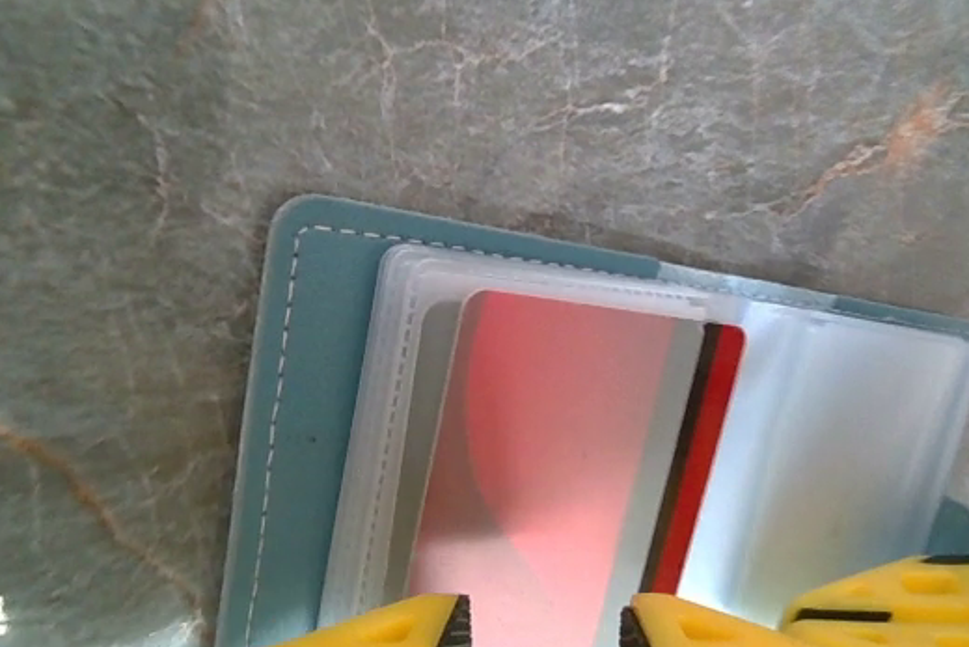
How much left-right adjustment before the fingers are lined up with the red credit card located at (x=563, y=446) (centimetres)? Use a full sentence.

To be in line with the red credit card located at (x=563, y=446), the fingertips should slide 0.3cm right.

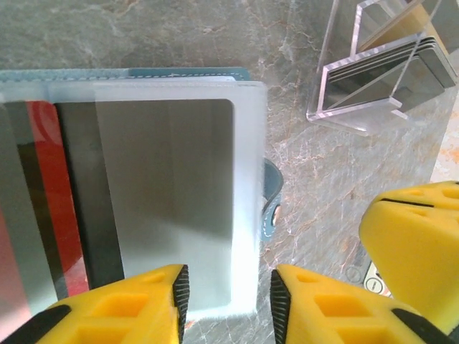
How much left-right adjustment before the fingers are lined up with the red credit card located at (x=50, y=208) (centimetres)? Use a full sentence.

To be in line with the red credit card located at (x=50, y=208), the fingertips should slide 5.3cm left.

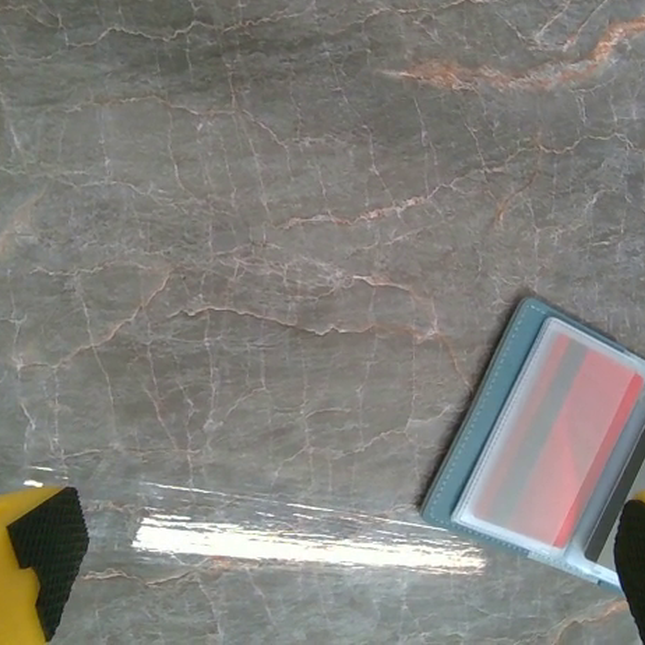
How much left-right adjustment before the fingers are lined up with the card holder located at (x=476, y=429) (centimetres)? Use a full sentence.

To be in line with the card holder located at (x=476, y=429), the fingertips should slide 5.3cm right.

